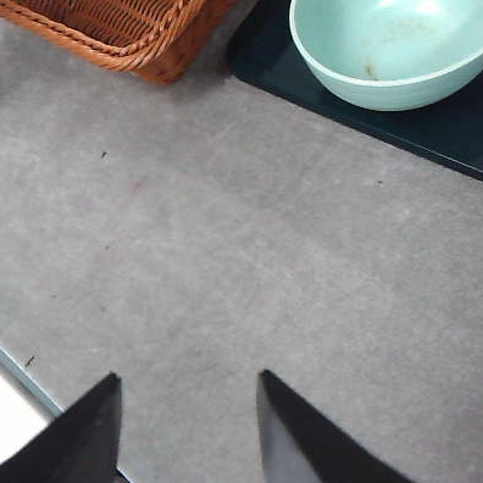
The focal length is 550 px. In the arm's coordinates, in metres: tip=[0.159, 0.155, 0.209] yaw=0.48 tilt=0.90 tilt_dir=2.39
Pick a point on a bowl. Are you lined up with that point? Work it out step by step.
Bowl: at (407, 29)
Going straight down, the gripper lands at: (329, 470)
Gap right in the picture: about 0.080 m
Gap up in the picture: about 0.258 m
Picture right, in the arm's axes = (cos(yaw), sin(yaw)) = (cos(0.48), sin(0.48)) = (0.887, 0.462)
Picture up, in the arm's axes = (-sin(yaw), cos(yaw)) = (-0.462, 0.887)
Move = gap right * picture right + gap up * picture up = 0.080 * (0.887, 0.462) + 0.258 * (-0.462, 0.887) = (-0.048, 0.266) m
Goal = tip + move = (0.159, 0.155) + (-0.048, 0.266) = (0.111, 0.421) m
Length of the move = sqrt((-0.048)^2 + 0.266^2) = 0.270 m
Lined up (within 0.02 m)? 0.270 >= 0.02, so no
